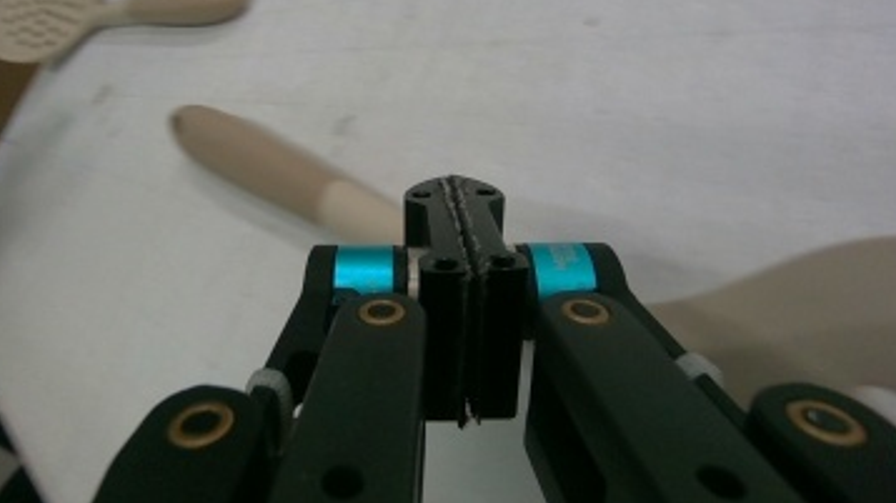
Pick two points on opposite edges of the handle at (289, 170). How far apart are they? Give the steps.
Physical size ≈ 2.1 cm
Opposite edges: (273, 204), (301, 148)
Size in pixels = √((301 − 273)² + (204 − 148)²) = 63 px
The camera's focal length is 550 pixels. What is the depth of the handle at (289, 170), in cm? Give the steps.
Depth = focal length × physical size / size in pixels = 550 × 2.1 / 63 = 18.3 cm
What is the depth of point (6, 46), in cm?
42.9
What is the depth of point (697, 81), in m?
0.118
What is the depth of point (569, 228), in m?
0.122
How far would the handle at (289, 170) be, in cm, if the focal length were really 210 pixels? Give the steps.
Depth = focal length × physical size / size in pixels = 210 × 2.1 / 63 = 7.0 cm
